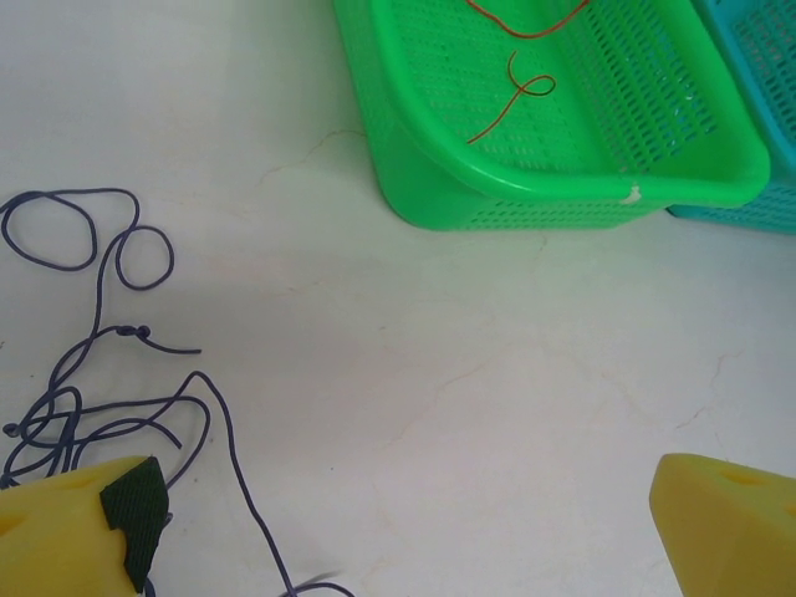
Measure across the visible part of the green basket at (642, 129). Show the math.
Actual size ≈ 24.5 cm
Edges: (363, 115), (748, 115)
Size in the image = 748 - 363 = 385 px
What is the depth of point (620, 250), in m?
0.360
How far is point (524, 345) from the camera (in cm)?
29.2
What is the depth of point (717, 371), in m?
0.350
